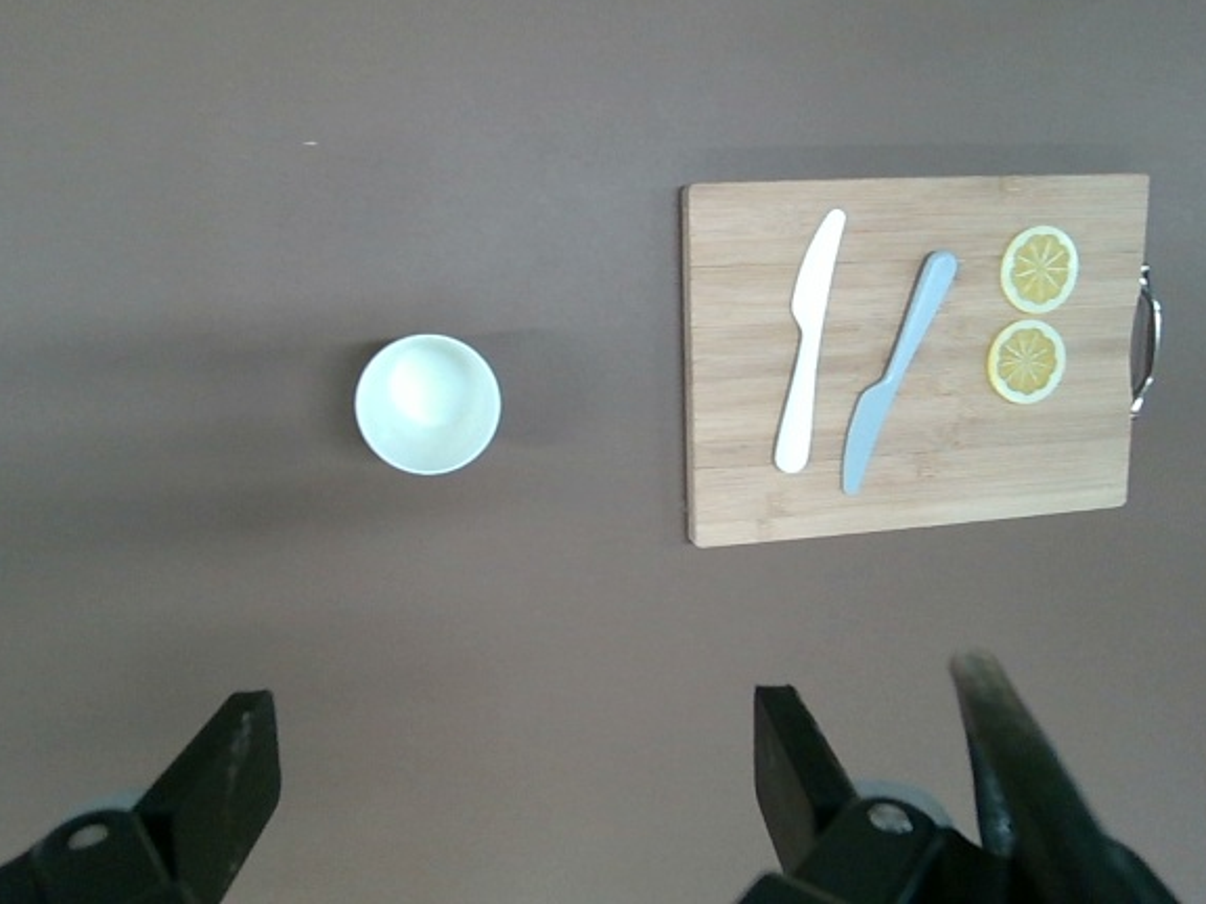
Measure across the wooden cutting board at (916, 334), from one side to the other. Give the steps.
Real span ≈ 23.2 cm
Opposite edges: (913, 181), (920, 524)
Apparent span = √((920 − 913)² + (524 − 181)²) = 343 px
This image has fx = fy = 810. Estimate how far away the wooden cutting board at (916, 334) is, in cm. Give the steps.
Distance from the camera = focal length × real span ÷ apparent span = 810 × 23.2 ÷ 343 = 54.8 cm
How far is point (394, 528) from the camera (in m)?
0.521
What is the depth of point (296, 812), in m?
0.537
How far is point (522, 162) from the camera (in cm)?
50.0
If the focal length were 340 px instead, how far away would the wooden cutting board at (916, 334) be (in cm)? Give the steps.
Distance from the camera = focal length × real span ÷ apparent span = 340 × 23.2 ÷ 343 = 23.0 cm
